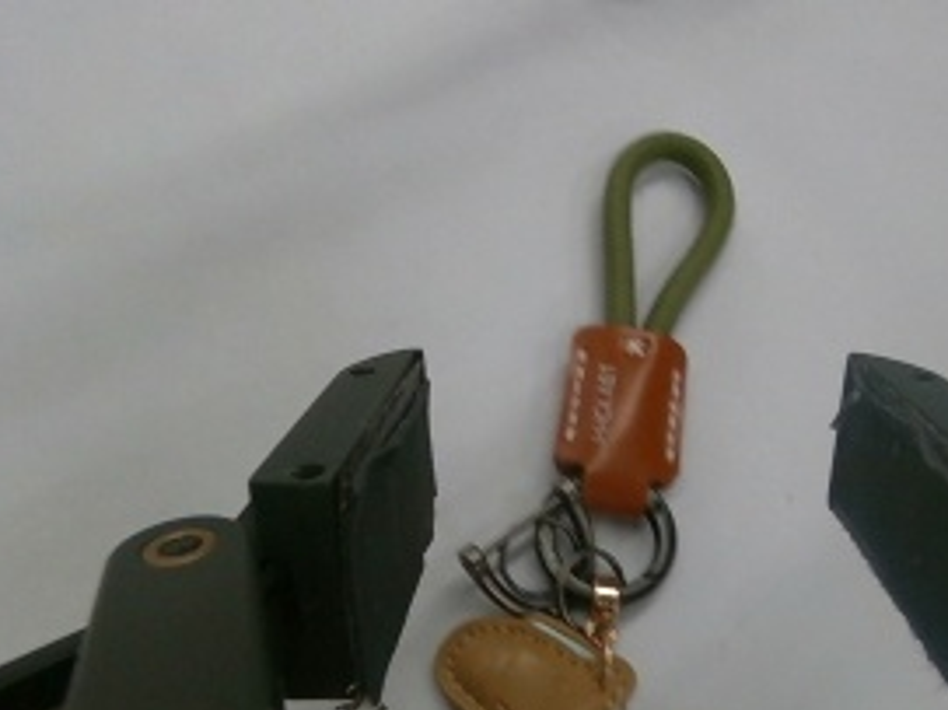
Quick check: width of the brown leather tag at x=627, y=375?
Around 1.0 inches, I'd say.
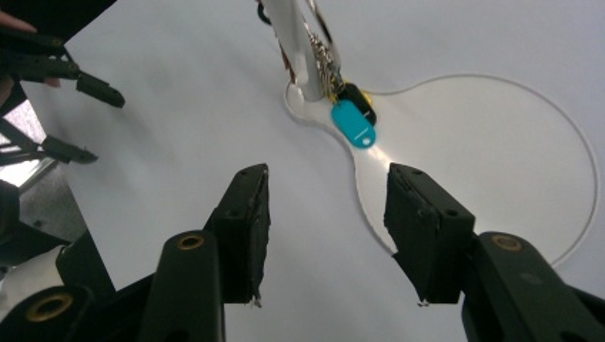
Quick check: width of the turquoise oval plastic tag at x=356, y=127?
Around 0.9 inches, I'd say.
